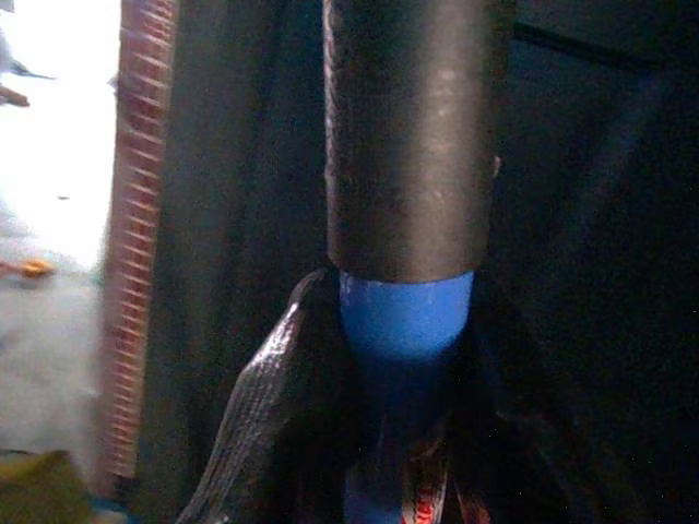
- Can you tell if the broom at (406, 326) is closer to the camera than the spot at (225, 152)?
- yes
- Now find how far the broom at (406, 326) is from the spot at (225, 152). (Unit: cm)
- They're about 47 centimetres apart.
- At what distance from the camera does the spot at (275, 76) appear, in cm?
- Its depth is about 46 centimetres.
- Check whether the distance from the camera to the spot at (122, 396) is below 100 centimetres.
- yes
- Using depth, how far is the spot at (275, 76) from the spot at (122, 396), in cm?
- Best guess: 46 centimetres.
